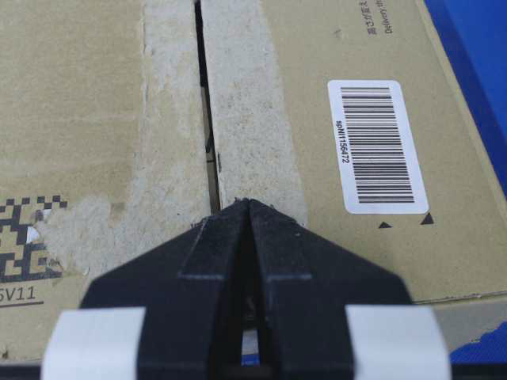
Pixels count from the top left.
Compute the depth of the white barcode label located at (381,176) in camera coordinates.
approx. 16.9 centimeters
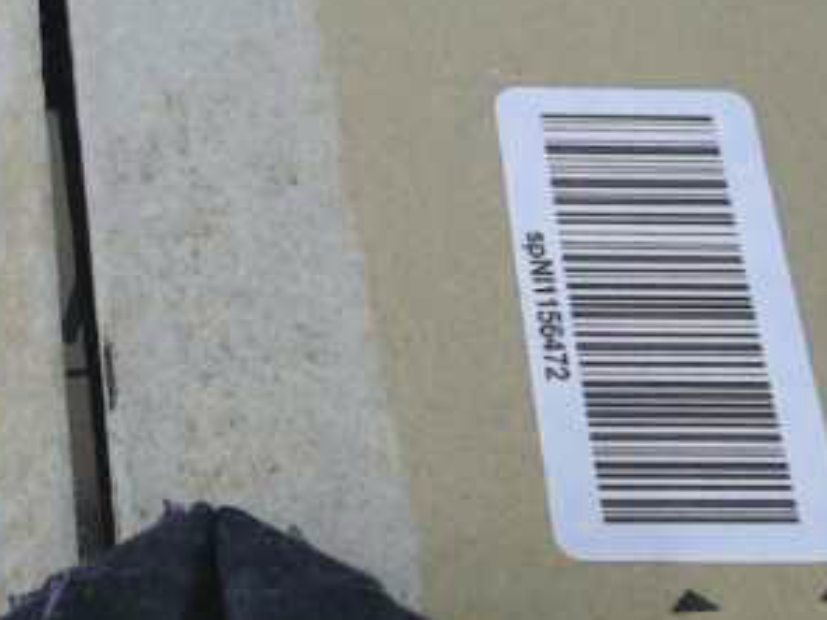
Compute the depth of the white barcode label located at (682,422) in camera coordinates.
approx. 16.9 centimeters
